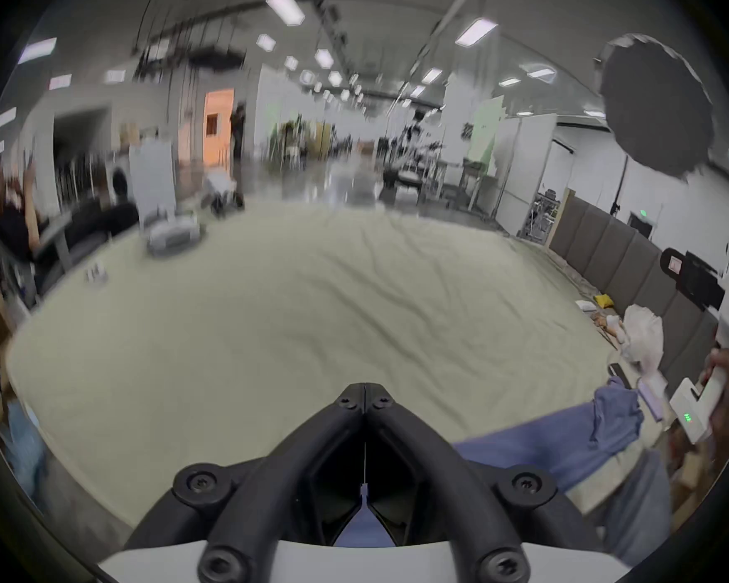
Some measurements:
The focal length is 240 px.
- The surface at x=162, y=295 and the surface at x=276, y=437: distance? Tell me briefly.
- Roughly 359 mm.
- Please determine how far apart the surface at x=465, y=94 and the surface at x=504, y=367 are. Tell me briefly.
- Close to 6464 mm.
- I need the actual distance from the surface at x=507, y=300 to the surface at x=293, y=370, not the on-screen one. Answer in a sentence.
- My estimate is 533 mm.
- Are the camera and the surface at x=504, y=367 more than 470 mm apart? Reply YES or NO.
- NO.
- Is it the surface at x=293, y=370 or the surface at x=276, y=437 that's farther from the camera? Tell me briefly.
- The surface at x=293, y=370.
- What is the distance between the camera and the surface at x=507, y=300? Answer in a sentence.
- I'd say 541 mm.
